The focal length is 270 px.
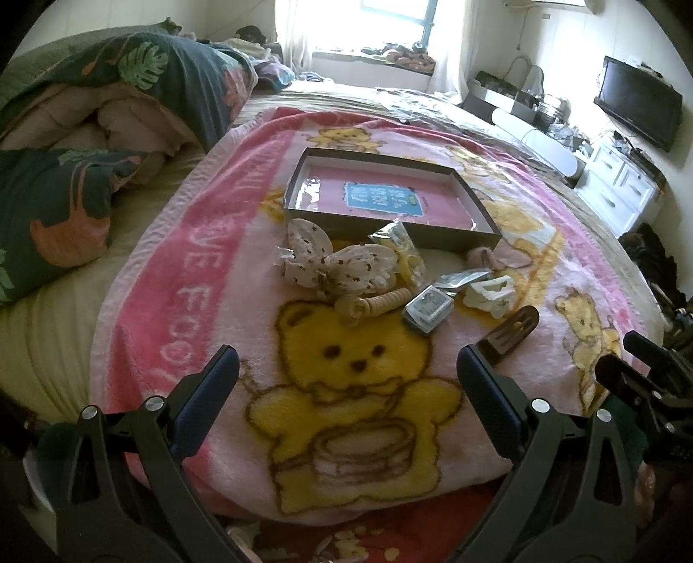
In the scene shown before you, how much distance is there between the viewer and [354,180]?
17.87 inches

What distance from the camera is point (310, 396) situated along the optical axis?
0.20 meters

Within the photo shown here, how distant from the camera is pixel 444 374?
0.712 ft

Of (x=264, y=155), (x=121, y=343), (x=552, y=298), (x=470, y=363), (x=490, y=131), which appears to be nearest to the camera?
(x=470, y=363)

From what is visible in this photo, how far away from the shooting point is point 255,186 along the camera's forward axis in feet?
1.34

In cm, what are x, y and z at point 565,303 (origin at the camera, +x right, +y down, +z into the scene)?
(33.9, 4.2, 30.8)

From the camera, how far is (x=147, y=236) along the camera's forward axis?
290mm

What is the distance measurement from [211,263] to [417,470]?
0.976 feet

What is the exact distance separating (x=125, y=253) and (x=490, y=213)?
628mm

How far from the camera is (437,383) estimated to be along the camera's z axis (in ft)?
0.69

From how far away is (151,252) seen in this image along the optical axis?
0.27 meters

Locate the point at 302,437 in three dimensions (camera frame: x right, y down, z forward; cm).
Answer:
(-3.3, 12.4, 17.7)

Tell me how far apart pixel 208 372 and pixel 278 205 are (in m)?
0.33

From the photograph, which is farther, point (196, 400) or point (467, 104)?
point (467, 104)

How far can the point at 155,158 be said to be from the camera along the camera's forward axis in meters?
0.41

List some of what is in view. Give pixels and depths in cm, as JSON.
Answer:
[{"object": "pink bear blanket", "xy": [208, 312], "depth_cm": 23.6}]

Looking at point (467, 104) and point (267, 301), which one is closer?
point (267, 301)

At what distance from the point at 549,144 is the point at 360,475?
2.26 metres
